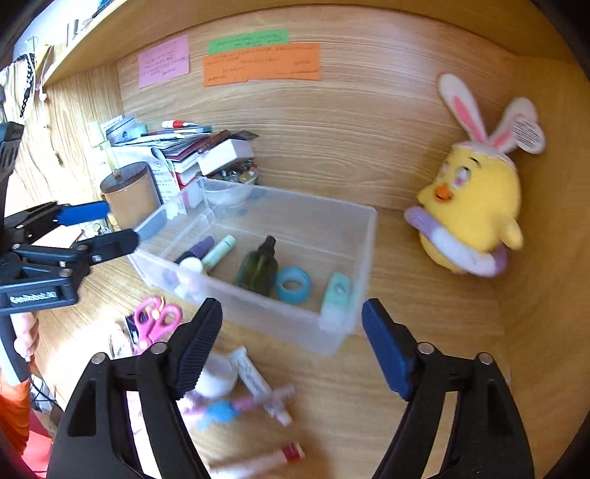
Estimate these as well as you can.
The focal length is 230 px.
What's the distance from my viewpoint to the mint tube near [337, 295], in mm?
About 239 mm from the camera.
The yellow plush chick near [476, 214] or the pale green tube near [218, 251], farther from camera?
The pale green tube sits farther back.
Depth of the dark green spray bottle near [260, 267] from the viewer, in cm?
Roughly 24.2 cm.
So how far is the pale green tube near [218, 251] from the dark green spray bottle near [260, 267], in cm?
My estimate is 7.6 cm.
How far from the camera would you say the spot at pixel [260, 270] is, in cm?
It's about 24.1 cm away.
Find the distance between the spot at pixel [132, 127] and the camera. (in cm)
The spot at pixel [132, 127] sits about 37.9 cm away.
